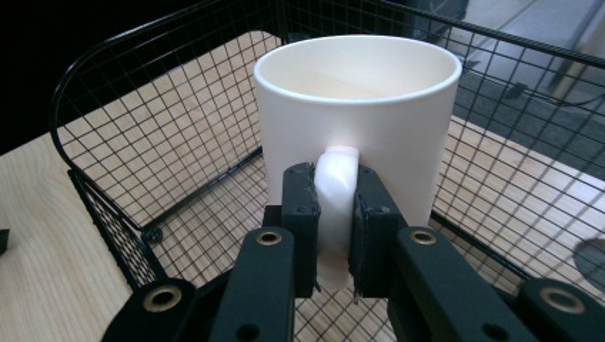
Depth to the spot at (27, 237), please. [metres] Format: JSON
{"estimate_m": 0.305}
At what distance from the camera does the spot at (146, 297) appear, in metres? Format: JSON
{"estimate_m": 0.056}
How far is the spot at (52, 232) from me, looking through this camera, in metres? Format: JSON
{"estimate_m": 0.305}
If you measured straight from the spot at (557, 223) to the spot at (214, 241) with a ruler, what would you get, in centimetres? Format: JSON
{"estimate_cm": 29.2}
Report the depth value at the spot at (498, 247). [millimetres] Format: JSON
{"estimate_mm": 236}
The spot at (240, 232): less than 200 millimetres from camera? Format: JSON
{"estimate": false}
